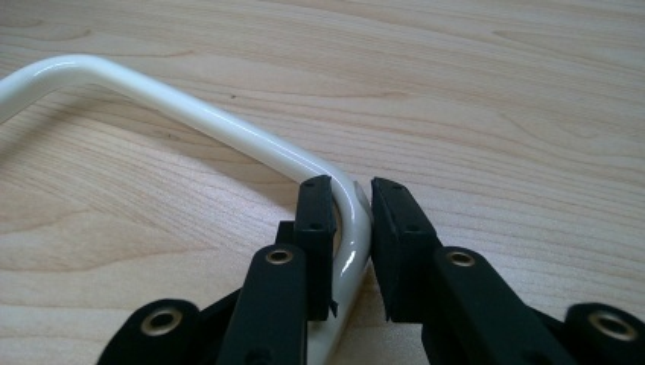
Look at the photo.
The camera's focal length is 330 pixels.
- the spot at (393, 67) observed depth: 16.8 cm.
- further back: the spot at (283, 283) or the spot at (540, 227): The spot at (540, 227).
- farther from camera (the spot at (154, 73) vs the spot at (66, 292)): The spot at (154, 73).
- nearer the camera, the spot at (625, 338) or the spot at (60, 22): The spot at (625, 338).
